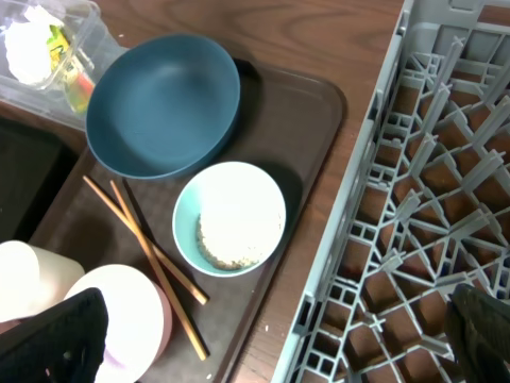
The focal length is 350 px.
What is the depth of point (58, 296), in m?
0.364
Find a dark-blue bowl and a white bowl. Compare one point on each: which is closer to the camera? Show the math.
Dark-blue bowl: at (164, 101), depth ~ 47.4 cm
White bowl: at (233, 190), depth ~ 39.1 cm
Depths: 39.1 < 47.4
Closer to the camera: white bowl
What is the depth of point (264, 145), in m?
0.425
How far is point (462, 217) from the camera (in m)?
0.347
